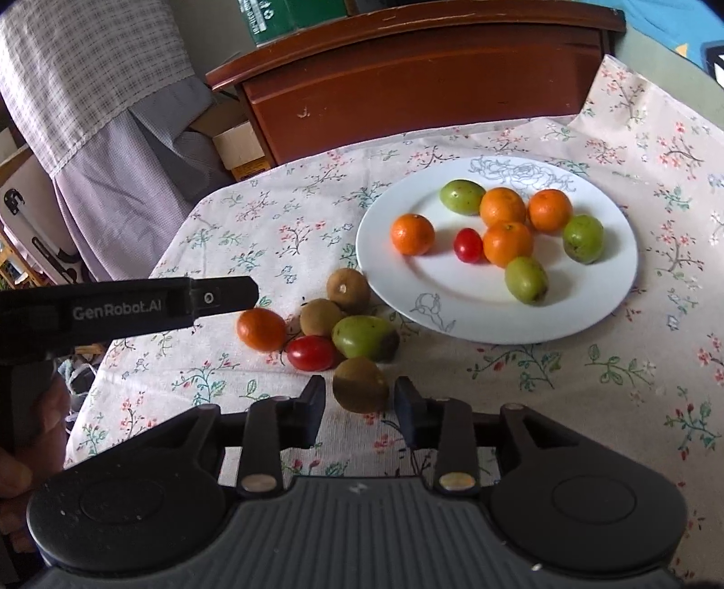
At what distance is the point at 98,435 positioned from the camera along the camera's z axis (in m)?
0.199

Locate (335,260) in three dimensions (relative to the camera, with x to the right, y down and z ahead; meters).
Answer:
(-0.016, -0.033, 0.252)

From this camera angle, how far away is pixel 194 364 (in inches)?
8.84

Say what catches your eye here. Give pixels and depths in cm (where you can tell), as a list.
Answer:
- flowered tablecloth (543, 407)
- white plate (497, 326): 16.3 cm
- glossy cherry tomato (311, 354): 18.5 cm
- green fruit (364, 338): 17.4 cm
- dark wooden cabinet (430, 91): 31.1 cm

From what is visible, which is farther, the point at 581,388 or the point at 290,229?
the point at 290,229

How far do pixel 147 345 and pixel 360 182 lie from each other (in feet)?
0.853

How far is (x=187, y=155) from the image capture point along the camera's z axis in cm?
48.0

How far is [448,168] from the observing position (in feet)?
0.917

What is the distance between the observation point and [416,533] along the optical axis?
1.74 inches

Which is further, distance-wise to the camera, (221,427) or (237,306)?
(237,306)

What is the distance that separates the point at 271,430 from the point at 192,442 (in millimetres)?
20

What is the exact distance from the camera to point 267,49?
27.2cm

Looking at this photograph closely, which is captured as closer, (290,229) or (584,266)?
(584,266)

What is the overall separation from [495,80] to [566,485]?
1.255 feet

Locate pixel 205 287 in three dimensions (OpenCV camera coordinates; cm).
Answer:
(-6.3, -0.7, 13.0)

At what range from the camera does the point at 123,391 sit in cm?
22.6

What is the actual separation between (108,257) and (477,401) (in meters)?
0.663

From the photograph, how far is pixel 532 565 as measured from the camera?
0.034 m
